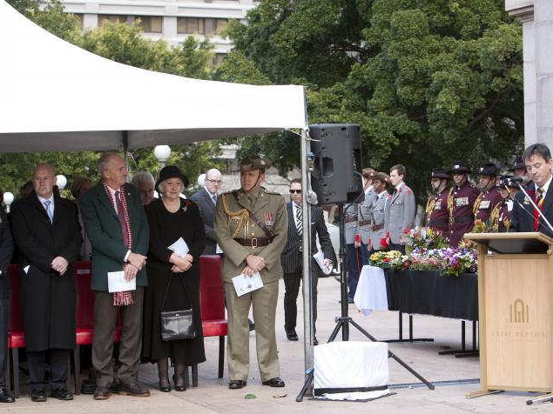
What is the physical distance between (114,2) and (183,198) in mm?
62266

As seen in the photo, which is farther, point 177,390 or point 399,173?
point 399,173

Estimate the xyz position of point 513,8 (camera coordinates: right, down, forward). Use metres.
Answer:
(3.87, -3.25, 18.84)

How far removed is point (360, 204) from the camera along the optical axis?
1925 centimetres

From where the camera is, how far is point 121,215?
10.0m

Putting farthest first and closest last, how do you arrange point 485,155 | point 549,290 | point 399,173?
point 485,155
point 399,173
point 549,290

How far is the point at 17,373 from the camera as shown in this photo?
397 inches

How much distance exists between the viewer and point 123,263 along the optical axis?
9907 mm

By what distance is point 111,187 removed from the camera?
10.1 metres

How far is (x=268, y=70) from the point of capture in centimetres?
3369

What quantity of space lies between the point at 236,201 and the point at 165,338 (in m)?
1.41

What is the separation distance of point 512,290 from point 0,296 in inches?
169

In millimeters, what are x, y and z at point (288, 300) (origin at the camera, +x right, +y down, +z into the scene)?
(145, 1113, 13661)

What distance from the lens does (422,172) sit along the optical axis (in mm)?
32739

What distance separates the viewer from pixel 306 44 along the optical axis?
32834 mm

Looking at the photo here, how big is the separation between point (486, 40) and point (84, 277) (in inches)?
769

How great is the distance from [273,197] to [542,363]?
9.11 ft

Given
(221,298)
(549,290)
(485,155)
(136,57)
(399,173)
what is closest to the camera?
(549,290)

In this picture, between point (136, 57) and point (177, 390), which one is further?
point (136, 57)

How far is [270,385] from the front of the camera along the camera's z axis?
1045 cm

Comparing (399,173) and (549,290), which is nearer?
(549,290)

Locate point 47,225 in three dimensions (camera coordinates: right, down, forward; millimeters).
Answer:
(-1988, 163, 9934)

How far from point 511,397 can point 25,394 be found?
4.28 m
